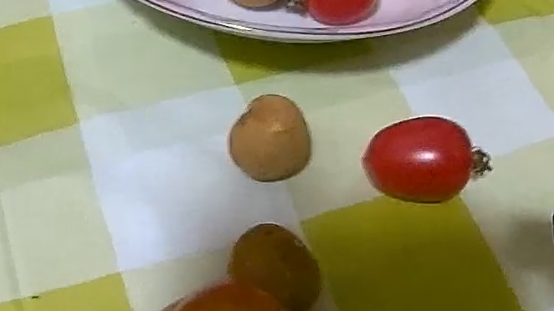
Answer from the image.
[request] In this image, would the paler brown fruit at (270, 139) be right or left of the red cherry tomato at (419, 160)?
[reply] left
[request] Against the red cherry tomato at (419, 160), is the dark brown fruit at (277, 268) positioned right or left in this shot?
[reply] left
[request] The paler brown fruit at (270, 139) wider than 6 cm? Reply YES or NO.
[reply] NO
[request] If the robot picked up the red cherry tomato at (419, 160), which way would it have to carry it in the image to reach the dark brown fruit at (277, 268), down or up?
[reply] down
